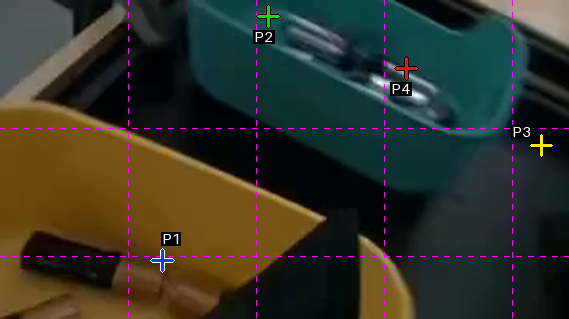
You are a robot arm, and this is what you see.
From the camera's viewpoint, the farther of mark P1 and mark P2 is mark P2.
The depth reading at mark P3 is 33.9 centimeters.
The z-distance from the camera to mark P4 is 34.1 centimeters.
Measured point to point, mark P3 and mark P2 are 17.1 centimeters apart.
